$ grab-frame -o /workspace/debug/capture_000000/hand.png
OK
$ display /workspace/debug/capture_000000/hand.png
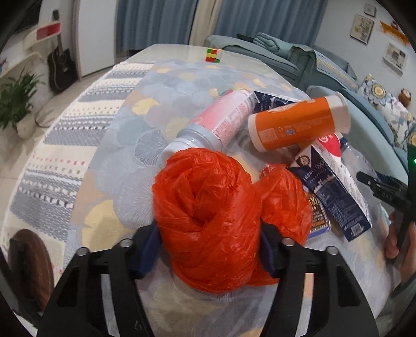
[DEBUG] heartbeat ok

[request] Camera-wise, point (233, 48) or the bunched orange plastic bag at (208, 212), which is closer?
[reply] the bunched orange plastic bag at (208, 212)
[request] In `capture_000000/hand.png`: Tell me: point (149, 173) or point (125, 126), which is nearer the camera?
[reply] point (149, 173)
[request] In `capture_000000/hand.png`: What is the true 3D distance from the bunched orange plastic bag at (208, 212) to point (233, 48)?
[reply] approximately 1176 millimeters
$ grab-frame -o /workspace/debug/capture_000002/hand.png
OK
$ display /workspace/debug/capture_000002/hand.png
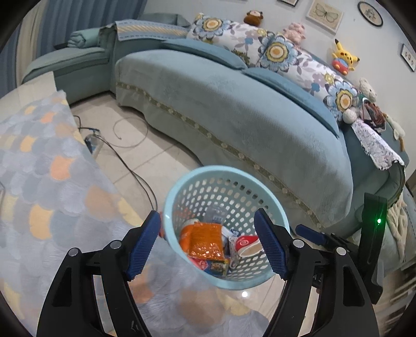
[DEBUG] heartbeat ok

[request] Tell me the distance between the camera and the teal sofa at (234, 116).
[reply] approximately 579 millimeters
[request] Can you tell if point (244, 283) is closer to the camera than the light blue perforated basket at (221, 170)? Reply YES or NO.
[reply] YES
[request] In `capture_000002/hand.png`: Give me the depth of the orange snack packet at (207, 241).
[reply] approximately 368 millimeters
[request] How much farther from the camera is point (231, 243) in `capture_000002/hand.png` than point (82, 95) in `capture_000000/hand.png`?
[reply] 126 millimeters
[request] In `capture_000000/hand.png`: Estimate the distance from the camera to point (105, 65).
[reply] approximately 1237 millimeters
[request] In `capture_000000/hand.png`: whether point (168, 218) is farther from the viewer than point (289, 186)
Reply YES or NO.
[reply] NO
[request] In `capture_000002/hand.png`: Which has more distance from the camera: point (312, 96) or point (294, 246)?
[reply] point (312, 96)
